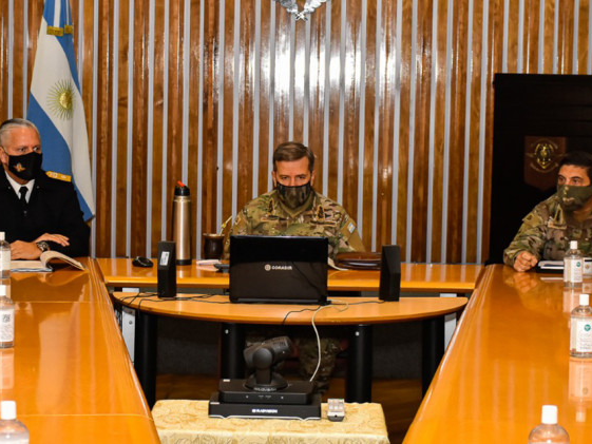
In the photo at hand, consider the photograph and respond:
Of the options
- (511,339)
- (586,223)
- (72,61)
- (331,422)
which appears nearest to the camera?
(331,422)

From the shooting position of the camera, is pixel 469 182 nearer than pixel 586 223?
No

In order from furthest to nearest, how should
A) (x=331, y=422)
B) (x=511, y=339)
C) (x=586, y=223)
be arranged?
1. (x=586, y=223)
2. (x=511, y=339)
3. (x=331, y=422)

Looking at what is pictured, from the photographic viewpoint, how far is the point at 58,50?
728 centimetres

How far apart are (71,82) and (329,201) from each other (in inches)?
108

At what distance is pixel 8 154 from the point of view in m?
5.22

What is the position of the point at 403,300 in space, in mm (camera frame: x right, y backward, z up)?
(442, -4181, -321)

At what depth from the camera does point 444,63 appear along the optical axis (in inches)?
311

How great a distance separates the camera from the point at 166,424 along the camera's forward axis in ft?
8.16

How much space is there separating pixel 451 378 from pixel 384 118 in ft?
18.4

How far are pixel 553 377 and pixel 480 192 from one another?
5617 millimetres

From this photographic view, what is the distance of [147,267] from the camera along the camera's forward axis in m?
5.18

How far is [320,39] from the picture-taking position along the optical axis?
26.0ft

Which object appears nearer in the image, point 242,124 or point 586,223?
point 586,223

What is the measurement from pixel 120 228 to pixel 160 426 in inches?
222

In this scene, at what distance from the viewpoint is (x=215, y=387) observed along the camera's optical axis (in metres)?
4.78

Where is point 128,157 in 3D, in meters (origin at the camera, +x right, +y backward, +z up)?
(-1.31, -7.96, 0.50)

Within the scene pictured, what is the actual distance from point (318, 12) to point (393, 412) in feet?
13.8

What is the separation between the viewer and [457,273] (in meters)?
5.21

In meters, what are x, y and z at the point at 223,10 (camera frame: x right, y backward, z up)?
(-0.56, -7.91, 1.64)

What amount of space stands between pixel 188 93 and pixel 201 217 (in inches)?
38.4

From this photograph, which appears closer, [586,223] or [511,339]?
[511,339]

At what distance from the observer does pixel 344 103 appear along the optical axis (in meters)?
7.97
